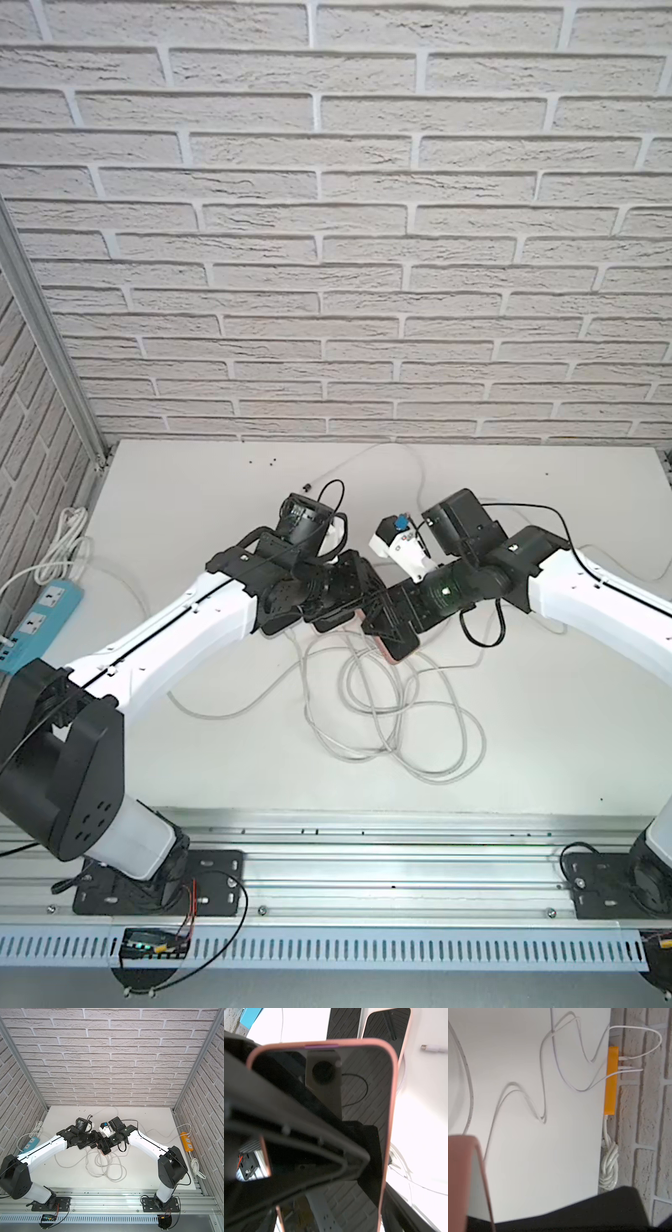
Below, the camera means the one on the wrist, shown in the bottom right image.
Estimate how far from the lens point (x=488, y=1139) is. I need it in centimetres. 31.0cm
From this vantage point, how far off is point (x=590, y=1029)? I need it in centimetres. 55.0cm
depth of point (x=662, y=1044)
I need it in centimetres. 65.2cm
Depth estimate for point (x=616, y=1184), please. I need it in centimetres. 73.3cm
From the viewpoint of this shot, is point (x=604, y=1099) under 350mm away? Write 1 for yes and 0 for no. 0
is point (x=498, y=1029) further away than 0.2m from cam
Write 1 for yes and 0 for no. 1
